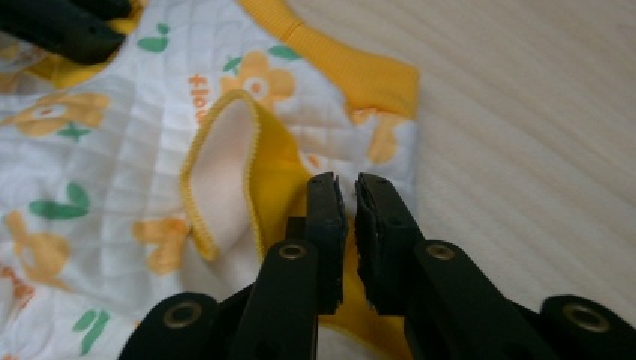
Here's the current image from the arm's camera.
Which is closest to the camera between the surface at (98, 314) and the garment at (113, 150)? the surface at (98, 314)
